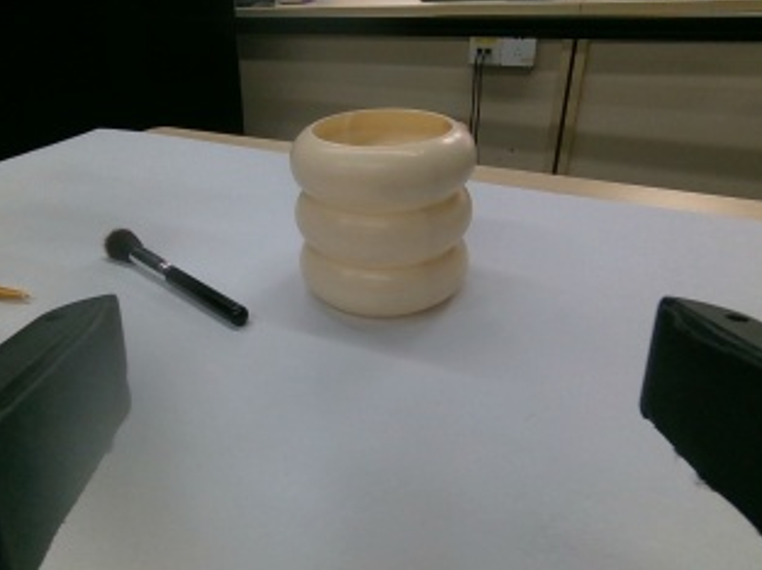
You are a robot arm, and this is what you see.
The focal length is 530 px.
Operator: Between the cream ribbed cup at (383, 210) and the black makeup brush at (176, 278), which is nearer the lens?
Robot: The cream ribbed cup
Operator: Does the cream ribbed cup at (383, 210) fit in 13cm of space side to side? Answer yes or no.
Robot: Yes
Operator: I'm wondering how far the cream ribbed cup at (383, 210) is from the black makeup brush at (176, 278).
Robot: 5.8in
